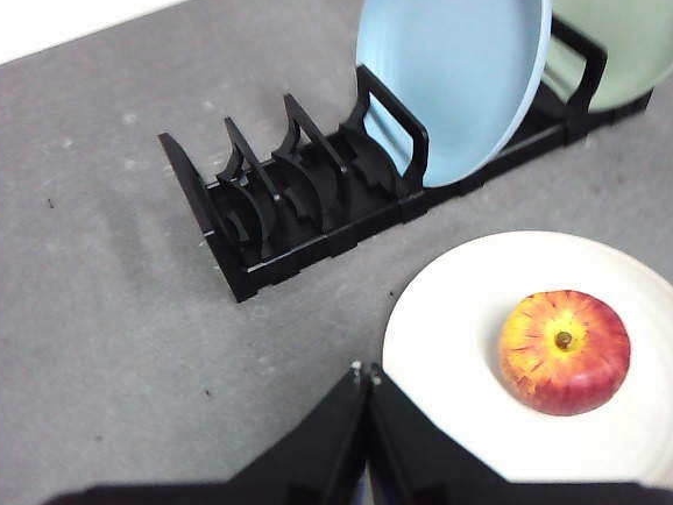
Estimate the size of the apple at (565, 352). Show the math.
Physical size ~ 7.0 cm
Endpoints: (565, 290), (565, 414)
Size in pixels = 414 - 290 = 124 px
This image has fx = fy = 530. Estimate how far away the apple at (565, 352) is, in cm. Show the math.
Distance from the camera = focal length * physical size / size in pixels = 530 * 7.0 / 124 = 29.9 cm
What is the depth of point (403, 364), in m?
0.343
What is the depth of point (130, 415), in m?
0.357
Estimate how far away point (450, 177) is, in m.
0.405
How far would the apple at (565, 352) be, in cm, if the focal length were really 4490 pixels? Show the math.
Distance from the camera = focal length * physical size / size in pixels = 4490 * 7.0 / 124 = 253.5 cm
